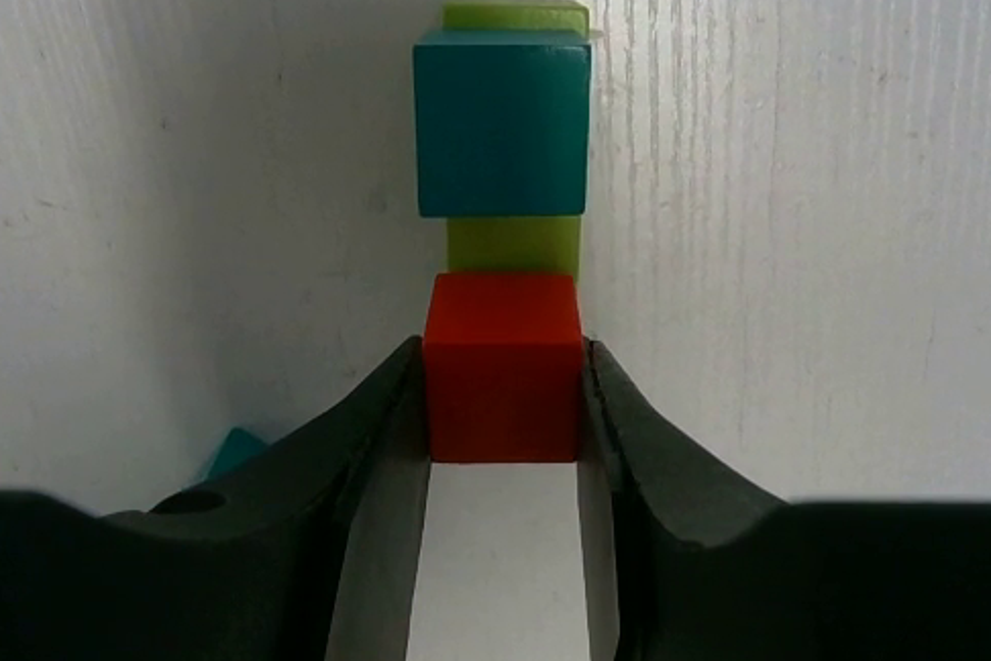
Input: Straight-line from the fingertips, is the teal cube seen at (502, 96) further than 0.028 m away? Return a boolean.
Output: true
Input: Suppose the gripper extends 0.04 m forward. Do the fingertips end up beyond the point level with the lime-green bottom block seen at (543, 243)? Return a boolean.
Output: true
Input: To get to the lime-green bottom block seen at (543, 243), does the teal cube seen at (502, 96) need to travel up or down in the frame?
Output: down
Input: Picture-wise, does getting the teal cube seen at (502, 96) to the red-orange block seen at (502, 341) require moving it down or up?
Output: down
